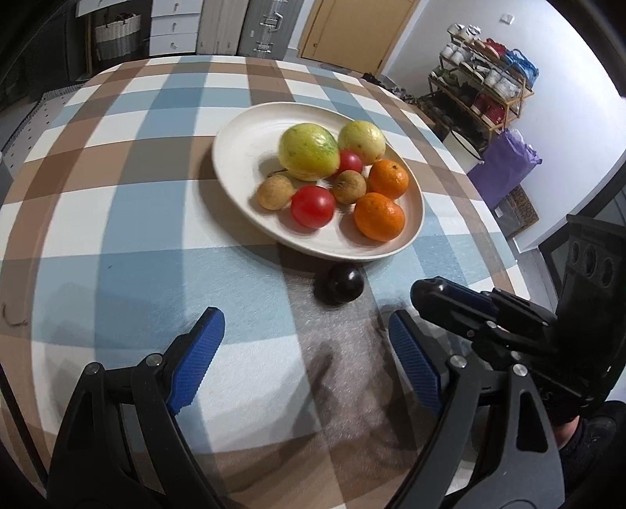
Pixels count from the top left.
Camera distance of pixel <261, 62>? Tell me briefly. Close to 47.4 cm.
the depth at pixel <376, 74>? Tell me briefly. 265.8 cm or so.
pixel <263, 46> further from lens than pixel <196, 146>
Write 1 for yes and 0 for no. 1
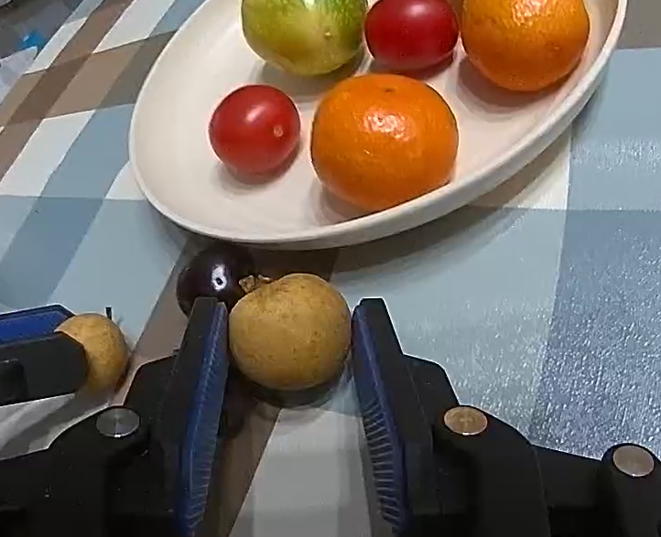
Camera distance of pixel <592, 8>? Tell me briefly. Close to 19.0 cm.
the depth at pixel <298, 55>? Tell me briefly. 22.4 cm or so.
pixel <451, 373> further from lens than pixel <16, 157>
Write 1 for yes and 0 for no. 0
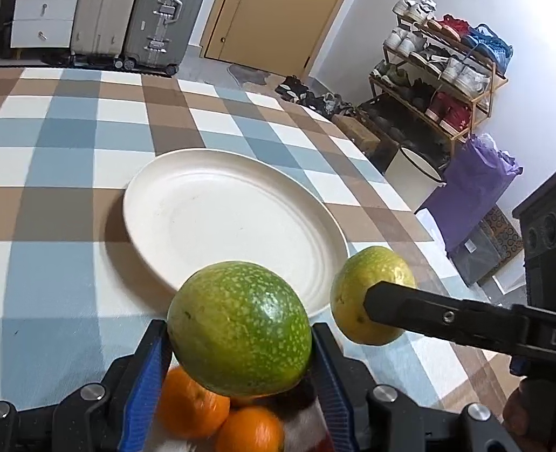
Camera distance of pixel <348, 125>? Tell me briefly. Close to 210.9 cm.
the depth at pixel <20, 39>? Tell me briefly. 143.9 cm or so.
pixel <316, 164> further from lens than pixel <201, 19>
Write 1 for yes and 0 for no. 0
